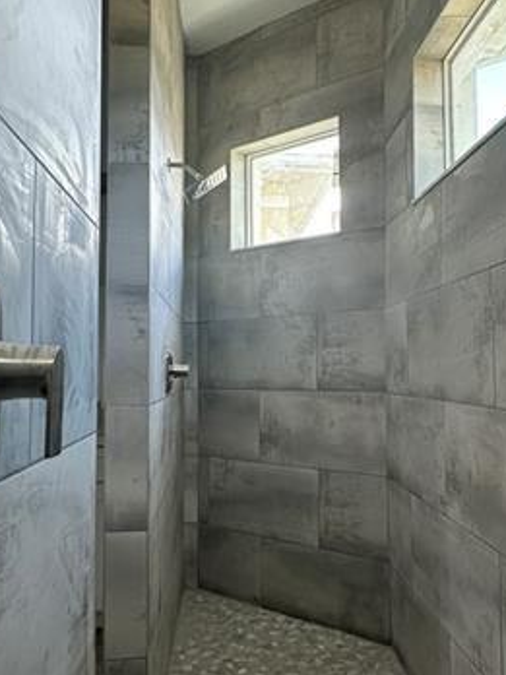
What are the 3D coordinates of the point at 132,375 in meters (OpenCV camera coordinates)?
(-0.34, 0.11, 1.83)

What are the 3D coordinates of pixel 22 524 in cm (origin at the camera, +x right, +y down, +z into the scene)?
(-24, 20, 66)

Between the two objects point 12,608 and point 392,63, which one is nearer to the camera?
point 12,608

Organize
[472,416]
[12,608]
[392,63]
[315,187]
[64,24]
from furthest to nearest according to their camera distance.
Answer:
[315,187], [392,63], [472,416], [64,24], [12,608]

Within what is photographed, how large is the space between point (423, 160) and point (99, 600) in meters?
1.82

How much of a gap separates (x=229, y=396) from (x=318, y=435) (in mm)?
564

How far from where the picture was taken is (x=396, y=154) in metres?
2.35

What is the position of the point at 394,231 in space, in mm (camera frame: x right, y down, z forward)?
(583, -424, 2359)

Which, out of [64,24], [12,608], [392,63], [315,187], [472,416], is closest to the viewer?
[12,608]

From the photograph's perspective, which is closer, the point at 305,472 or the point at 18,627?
the point at 18,627

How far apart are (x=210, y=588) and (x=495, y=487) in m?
2.01

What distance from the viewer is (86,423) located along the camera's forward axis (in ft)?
3.18

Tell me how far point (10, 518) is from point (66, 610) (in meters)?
0.27

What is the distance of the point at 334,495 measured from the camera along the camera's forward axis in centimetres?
262

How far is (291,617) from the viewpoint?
107 inches

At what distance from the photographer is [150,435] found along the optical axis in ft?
6.10

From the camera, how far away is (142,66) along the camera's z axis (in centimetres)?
187

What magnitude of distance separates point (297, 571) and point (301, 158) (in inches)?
77.1

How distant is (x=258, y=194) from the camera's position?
310cm

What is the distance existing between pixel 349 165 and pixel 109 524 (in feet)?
5.78

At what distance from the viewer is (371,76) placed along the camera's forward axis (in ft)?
8.42

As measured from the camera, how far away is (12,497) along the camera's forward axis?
63 centimetres

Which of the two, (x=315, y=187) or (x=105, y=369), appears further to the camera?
(x=315, y=187)
